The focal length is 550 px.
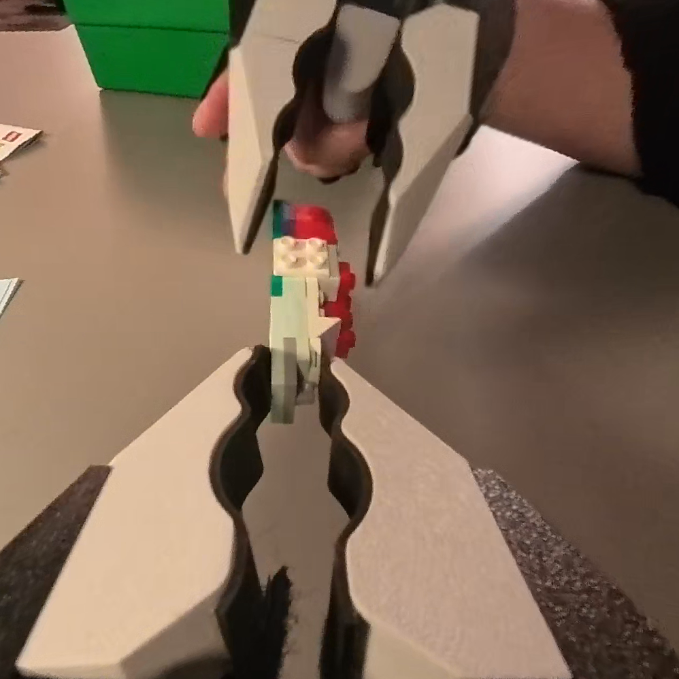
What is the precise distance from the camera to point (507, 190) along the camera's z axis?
0.37 metres

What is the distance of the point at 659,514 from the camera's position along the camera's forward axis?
0.19 meters

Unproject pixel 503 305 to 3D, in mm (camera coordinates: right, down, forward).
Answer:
(77, -12, 278)

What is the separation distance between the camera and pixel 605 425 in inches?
8.65

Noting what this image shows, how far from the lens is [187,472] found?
0.292 ft

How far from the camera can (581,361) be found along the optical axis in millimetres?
248

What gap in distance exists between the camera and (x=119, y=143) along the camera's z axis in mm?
427

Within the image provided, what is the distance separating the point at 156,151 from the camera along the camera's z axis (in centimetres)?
41.7

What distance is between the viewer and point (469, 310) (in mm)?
274

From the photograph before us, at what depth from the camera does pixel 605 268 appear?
0.30 m
